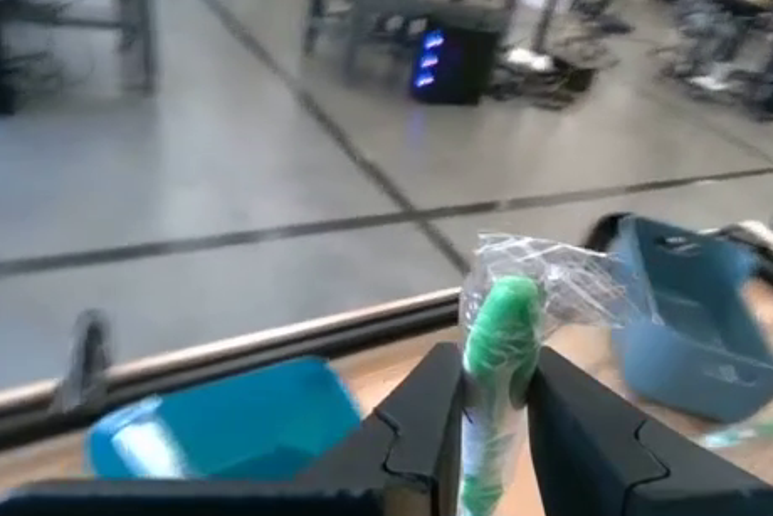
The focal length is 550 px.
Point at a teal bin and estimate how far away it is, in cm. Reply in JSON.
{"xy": [699, 363], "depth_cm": 41.8}
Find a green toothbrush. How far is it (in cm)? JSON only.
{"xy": [501, 338], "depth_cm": 8.7}
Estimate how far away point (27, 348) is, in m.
1.364
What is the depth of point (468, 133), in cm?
341.9
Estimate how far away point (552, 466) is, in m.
0.080
